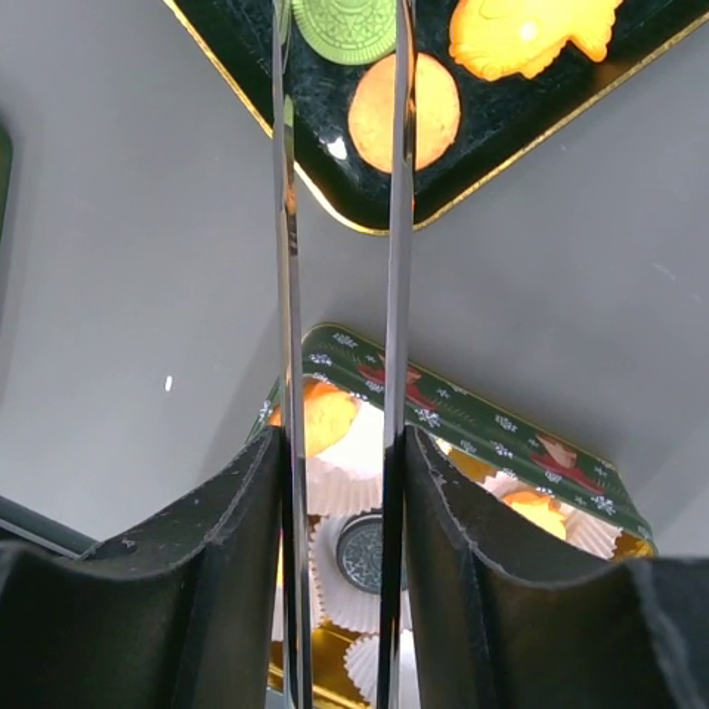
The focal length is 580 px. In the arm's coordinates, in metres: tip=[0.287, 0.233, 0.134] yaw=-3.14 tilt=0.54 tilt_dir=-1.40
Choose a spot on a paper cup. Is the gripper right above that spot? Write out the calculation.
Paper cup: pixel (364, 650)
Spot straight below the gripper: (374, 316)
Error right in the picture ≈ 0.000 m
Error up in the picture ≈ -0.172 m
Picture right, in the arm's axes = (cos(yaw), sin(yaw)) = (cos(-3.14), sin(-3.14)) = (-1.000, -0.002)
Picture up, in the arm's axes = (-sin(yaw), cos(yaw)) = (0.002, -1.000)
Move = error right · picture right + error up · picture up = 0.000 · (-1.000, -0.002) + (-0.172) · (0.002, -1.000) = (0.000, 0.172) m
New position = tip + move = (0.287, 0.233) + (0.000, 0.172) = (0.287, 0.405) m
Length of the move = √(0.000² + 0.172²) = 0.172 m
Lined up (within 0.02 m)? 0.172 ≥ 0.02, so no
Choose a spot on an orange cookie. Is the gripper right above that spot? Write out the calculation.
Orange cookie: pixel (501, 37)
Spot straight below the gripper: (374, 316)
Error right in the picture ≈ 0.042 m
Error up in the picture ≈ 0.108 m
Picture right, in the arm's axes = (cos(yaw), sin(yaw)) = (cos(-3.14), sin(-3.14)) = (-1.000, -0.002)
Picture up, in the arm's axes = (-sin(yaw), cos(yaw)) = (0.002, -1.000)
Move = error right · picture right + error up · picture up = 0.042 · (-1.000, -0.002) + 0.108 · (0.002, -1.000) = (-0.042, -0.108) m
New position = tip + move = (0.287, 0.233) + (-0.042, -0.108) = (0.245, 0.125) m
Length of the move = √((-0.042)² + (-0.108)²) = 0.116 m
Lined up (within 0.02 m)? 0.116 ≥ 0.02, so no
